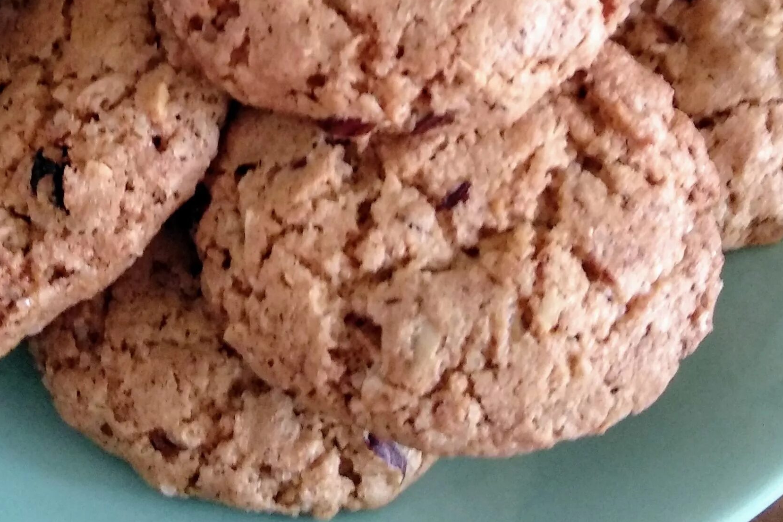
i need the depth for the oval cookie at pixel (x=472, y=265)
approximately 9.6 in

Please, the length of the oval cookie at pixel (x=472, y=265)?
approximately 2.8 in

